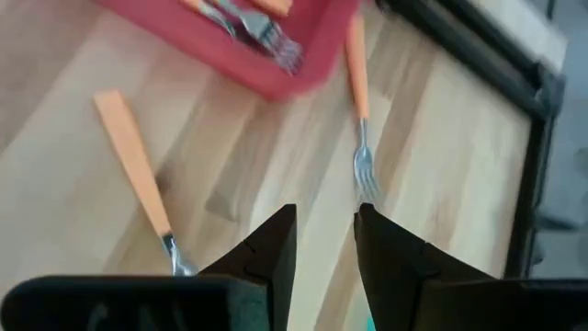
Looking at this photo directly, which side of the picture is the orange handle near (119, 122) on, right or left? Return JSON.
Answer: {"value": "left"}
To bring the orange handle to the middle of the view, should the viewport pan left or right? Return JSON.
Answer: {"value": "left"}
